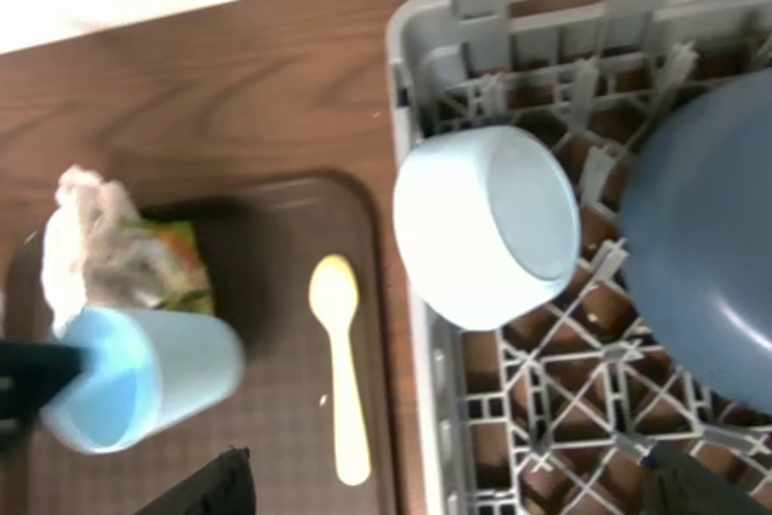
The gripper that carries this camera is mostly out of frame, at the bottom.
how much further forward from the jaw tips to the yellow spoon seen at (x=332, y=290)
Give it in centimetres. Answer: 29.6
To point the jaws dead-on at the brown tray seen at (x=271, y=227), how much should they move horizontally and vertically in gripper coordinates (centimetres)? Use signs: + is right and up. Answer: [-12.9, -6.5]
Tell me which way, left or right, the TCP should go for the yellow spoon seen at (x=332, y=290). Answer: left
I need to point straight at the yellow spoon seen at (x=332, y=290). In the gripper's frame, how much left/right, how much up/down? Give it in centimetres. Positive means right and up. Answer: [-7.7, -9.9]
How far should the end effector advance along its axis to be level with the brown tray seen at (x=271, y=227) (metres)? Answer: 0.337
